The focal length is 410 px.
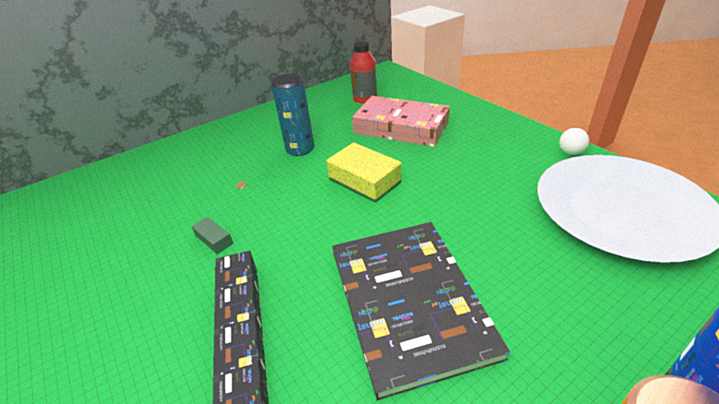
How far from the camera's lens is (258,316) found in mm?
450

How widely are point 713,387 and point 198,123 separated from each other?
0.859 metres

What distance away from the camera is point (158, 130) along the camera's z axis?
0.807 meters

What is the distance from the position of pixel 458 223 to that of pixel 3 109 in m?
0.726

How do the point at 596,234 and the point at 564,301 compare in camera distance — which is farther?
the point at 596,234

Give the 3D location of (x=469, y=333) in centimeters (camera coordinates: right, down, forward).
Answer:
(11.3, 13.5, 41.8)

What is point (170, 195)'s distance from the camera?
0.669 metres

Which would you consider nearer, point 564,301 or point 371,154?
point 564,301

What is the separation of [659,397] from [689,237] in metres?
0.327

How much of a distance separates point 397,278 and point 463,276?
0.077 metres

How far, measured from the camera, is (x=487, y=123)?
0.773m

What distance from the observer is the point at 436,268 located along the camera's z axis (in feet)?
1.600

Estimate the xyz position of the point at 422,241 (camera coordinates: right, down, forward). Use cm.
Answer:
(8.1, 5.1, 52.4)

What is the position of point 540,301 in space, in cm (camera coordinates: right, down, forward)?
(20.4, 11.2, 46.0)

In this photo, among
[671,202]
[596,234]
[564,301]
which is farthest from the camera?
[671,202]

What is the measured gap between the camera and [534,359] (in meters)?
0.408

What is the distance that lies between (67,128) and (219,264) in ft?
1.496

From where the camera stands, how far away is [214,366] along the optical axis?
0.388m

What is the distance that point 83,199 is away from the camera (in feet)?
2.226

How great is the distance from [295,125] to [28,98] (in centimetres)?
42.7

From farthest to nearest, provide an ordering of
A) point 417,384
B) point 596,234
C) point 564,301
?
1. point 596,234
2. point 564,301
3. point 417,384

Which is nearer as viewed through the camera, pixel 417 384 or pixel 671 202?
pixel 417 384

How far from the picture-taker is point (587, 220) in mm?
546
